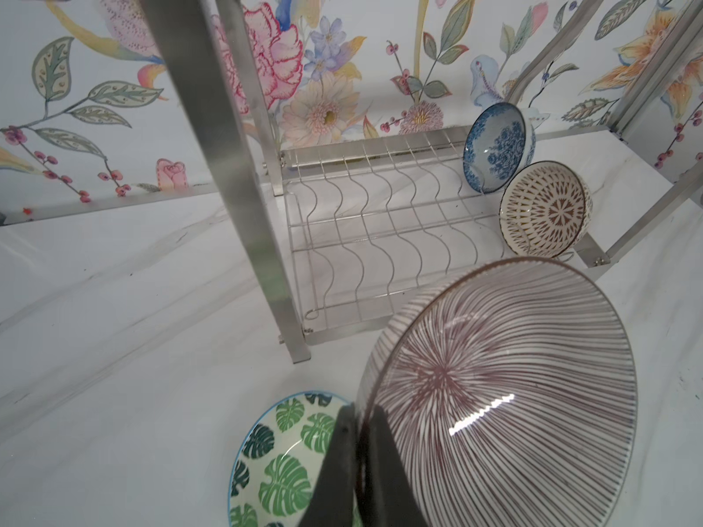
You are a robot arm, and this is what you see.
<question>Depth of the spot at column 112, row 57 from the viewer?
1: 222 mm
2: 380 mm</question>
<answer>2</answer>
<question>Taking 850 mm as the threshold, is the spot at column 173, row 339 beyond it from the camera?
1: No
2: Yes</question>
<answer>1</answer>
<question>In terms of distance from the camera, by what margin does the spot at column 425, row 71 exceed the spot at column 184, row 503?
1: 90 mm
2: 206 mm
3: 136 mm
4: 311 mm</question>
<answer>2</answer>
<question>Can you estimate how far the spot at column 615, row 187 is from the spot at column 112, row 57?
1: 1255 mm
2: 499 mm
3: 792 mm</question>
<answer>3</answer>
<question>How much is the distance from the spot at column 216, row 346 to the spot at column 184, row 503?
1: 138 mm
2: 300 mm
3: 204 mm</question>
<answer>1</answer>
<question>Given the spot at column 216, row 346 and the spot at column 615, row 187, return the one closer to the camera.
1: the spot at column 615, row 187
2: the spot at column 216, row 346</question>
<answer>2</answer>
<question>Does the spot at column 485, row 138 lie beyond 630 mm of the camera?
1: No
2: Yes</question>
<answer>1</answer>
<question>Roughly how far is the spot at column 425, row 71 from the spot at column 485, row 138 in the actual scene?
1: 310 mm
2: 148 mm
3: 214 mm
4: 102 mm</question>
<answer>2</answer>
